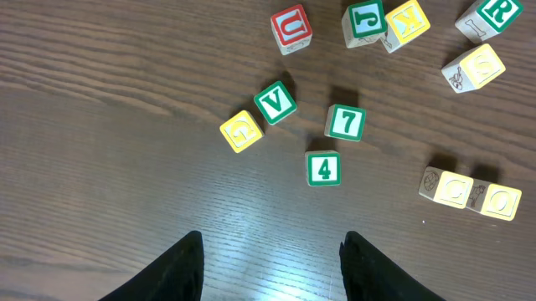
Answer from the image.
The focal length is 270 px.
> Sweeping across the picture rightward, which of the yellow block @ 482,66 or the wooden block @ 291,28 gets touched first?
the wooden block
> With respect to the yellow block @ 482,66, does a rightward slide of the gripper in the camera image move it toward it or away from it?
toward it
